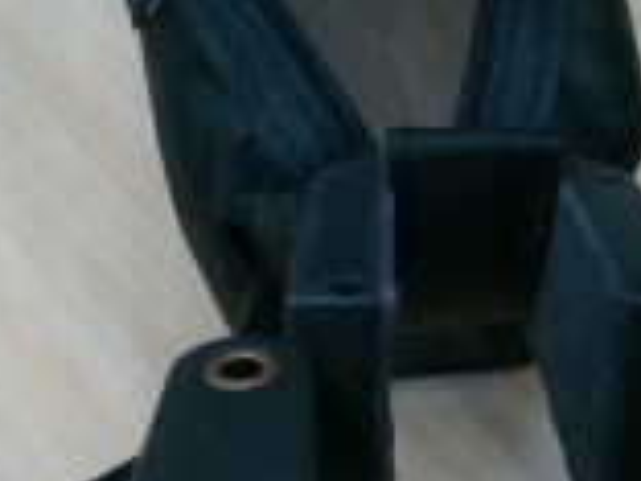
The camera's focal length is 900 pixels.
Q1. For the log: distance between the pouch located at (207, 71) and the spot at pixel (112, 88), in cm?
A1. 9.9 centimetres or so.

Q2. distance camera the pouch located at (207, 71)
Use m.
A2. Approximately 0.126 metres.

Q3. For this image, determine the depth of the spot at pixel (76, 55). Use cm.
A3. About 22.6 centimetres.

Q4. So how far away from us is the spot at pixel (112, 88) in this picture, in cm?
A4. I'd estimate 21.8 centimetres.

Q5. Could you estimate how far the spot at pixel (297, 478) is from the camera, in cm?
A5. The spot at pixel (297, 478) sits about 6.2 centimetres away.

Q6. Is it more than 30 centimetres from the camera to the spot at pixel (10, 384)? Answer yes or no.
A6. no

